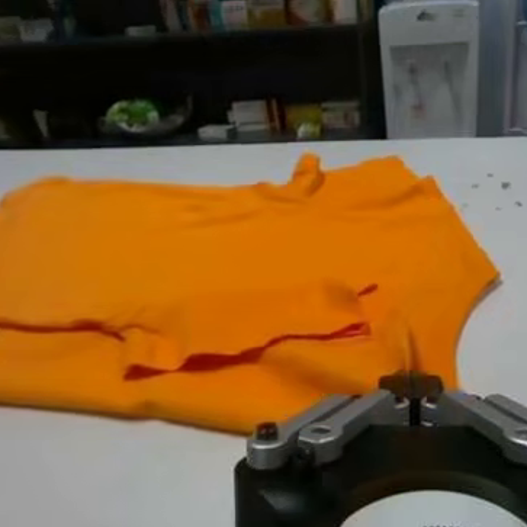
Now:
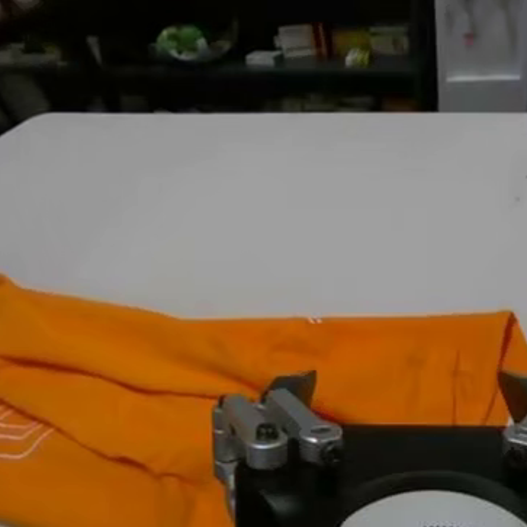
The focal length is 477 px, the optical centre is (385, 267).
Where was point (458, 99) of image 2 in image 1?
hidden
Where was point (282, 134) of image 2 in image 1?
[216, 162]
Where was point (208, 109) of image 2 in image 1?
hidden
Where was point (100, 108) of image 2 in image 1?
hidden
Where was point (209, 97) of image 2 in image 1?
hidden
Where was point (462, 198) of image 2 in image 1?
hidden
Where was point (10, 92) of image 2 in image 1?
out of view
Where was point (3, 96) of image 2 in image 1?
out of view
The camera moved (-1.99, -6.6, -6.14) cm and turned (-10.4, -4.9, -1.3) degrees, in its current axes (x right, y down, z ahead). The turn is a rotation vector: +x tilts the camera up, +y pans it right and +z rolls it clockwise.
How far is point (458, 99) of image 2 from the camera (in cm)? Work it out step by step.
In image 1: hidden, so can't triangulate
Estimated depth ≈ 160.0 cm
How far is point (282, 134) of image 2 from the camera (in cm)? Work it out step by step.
In image 1: (216, 162)
Lens distortion: small
Without the rotation = (216, 162) rotated by (10.4, 4.9, 1.3) degrees = (256, 67)
Shift in y = 67 − 134 = -67 px
Pixels from centre = 67 − 267 = -200 px
Depth = (focal length × move down − pixels from centre × move ahead) / shift = (477 × (-6.6) − (-200) × (-6.14)) / (-67) = (-3148.2 − 1228) / (-67) = -4376.2 / (-67) = 65.3 cm
